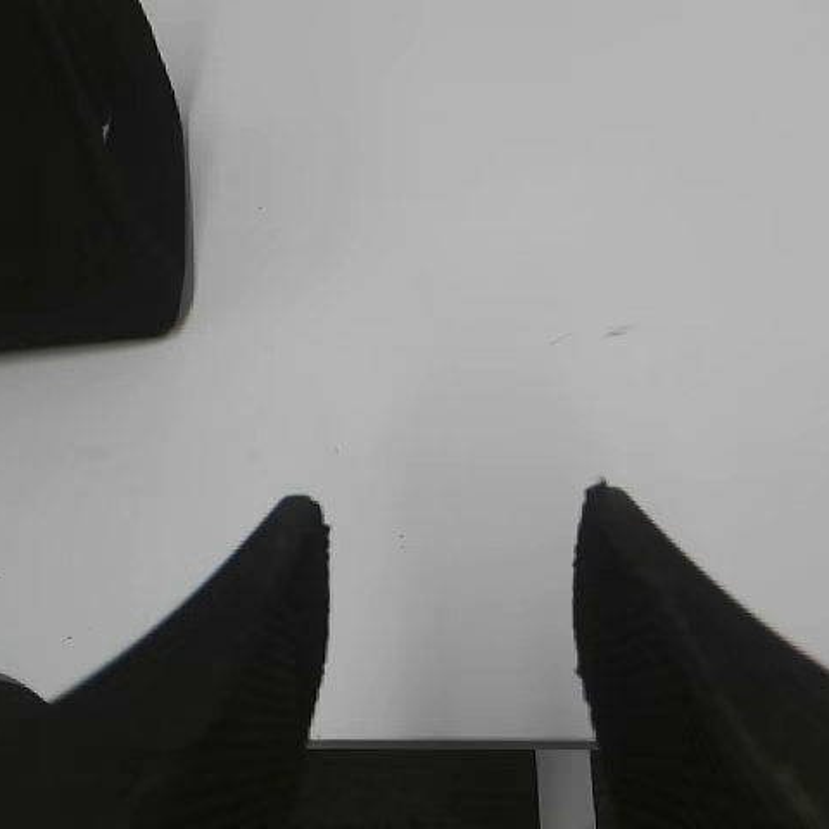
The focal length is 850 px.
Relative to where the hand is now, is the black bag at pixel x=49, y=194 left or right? left
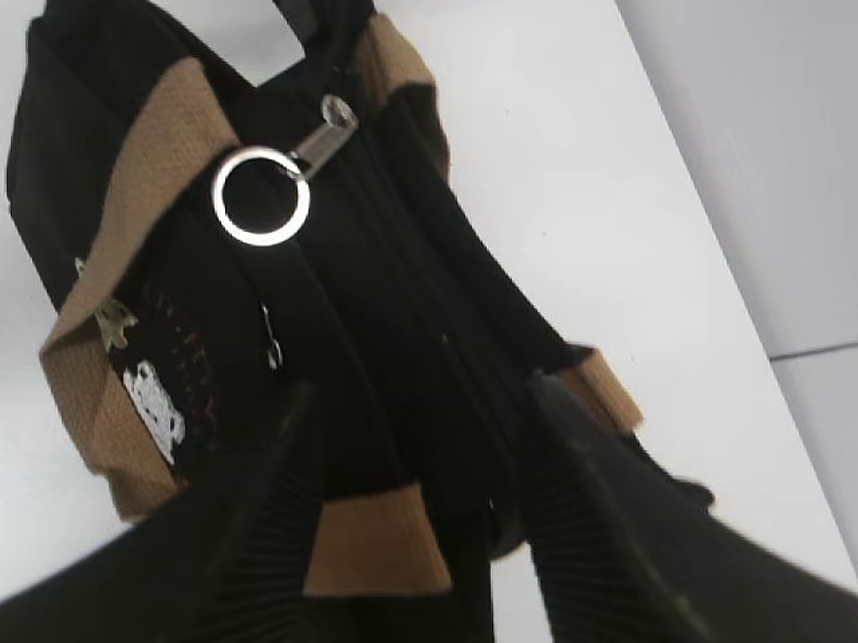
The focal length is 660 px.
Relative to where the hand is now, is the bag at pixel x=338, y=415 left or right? left
